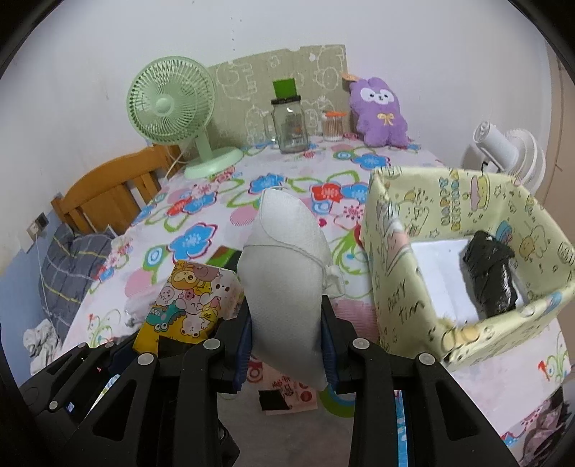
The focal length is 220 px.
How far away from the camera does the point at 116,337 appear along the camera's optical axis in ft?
0.67

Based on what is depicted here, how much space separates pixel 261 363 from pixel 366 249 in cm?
15.2

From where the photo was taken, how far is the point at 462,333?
0.07m

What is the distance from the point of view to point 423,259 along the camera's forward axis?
0.668ft

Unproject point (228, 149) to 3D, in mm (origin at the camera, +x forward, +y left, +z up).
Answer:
(573, 162, 276)

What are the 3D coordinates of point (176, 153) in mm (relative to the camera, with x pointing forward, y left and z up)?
(622, 360, 306)

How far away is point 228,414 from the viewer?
0.453 feet

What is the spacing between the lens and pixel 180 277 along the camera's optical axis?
0.445 feet

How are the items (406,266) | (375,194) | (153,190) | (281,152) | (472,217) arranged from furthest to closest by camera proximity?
1. (153,190)
2. (281,152)
3. (472,217)
4. (375,194)
5. (406,266)

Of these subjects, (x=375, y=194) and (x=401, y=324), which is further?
(x=375, y=194)

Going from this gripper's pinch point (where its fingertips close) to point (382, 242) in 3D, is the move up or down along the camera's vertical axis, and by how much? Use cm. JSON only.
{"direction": "up", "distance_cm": 3.9}

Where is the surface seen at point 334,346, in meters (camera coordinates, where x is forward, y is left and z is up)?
(0.077, -0.019, -0.038)

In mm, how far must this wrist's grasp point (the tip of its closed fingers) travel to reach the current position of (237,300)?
32

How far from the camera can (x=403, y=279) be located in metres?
0.10

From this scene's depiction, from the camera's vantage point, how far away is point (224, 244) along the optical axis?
0.976 ft

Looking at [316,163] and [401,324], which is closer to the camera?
[401,324]

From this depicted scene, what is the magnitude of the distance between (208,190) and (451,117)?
0.78 metres

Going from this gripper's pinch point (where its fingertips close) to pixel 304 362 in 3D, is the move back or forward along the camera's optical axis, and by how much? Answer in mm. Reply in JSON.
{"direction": "back", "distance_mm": 32}

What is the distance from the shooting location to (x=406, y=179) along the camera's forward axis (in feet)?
0.56

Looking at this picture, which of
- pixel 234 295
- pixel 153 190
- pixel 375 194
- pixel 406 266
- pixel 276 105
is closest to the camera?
pixel 406 266

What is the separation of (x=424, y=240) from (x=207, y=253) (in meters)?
0.27

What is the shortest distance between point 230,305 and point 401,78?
0.72 meters

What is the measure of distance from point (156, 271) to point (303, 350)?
27.2 centimetres

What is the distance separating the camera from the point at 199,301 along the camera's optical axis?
0.412ft

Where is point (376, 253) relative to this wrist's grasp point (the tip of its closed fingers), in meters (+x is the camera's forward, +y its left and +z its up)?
(0.037, -0.071, 0.031)

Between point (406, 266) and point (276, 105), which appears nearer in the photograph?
point (406, 266)

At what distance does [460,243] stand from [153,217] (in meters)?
0.53
